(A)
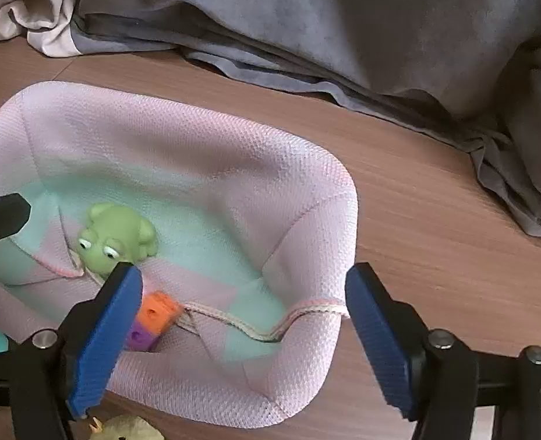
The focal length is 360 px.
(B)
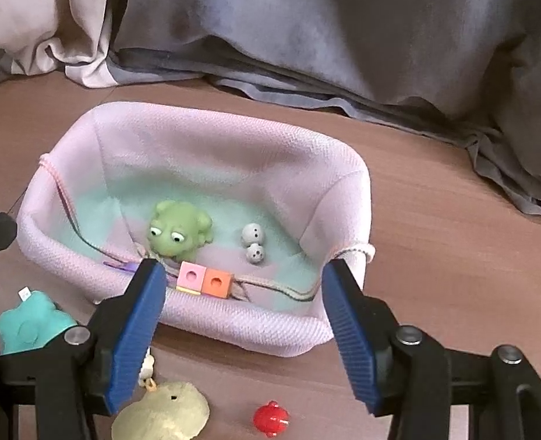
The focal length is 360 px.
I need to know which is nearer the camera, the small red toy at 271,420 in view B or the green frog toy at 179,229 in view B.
small red toy
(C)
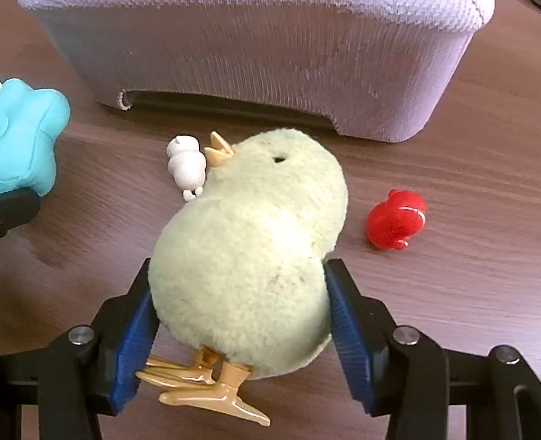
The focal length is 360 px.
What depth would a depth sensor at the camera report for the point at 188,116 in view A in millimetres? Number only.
190
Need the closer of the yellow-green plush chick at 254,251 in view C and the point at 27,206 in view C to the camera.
yellow-green plush chick at 254,251 in view C
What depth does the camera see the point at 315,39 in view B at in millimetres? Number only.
396
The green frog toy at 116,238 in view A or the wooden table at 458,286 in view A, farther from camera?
wooden table
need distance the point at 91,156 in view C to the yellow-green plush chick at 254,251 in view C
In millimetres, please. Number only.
157
